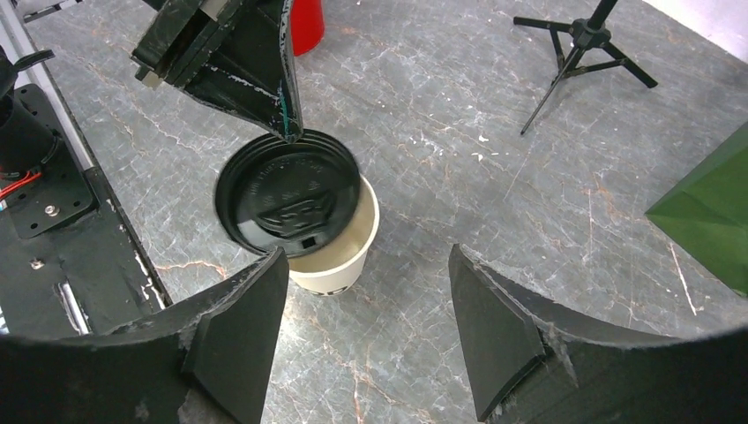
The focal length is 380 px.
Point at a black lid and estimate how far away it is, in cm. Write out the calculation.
Position in the image: (289, 185)
Opposite edges: (216, 203), (360, 186)
Span in the image = √((360 − 216)² + (203 − 186)²) = 145 px
Actual span ≈ 9.0 cm
Depth = focal length × actual span / span in the image = 380 × 9.0 / 145 = 23.6 cm
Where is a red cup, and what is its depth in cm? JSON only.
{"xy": [307, 21], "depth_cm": 45.1}
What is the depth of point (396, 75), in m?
0.463
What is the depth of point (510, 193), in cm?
39.4
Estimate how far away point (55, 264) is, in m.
0.351
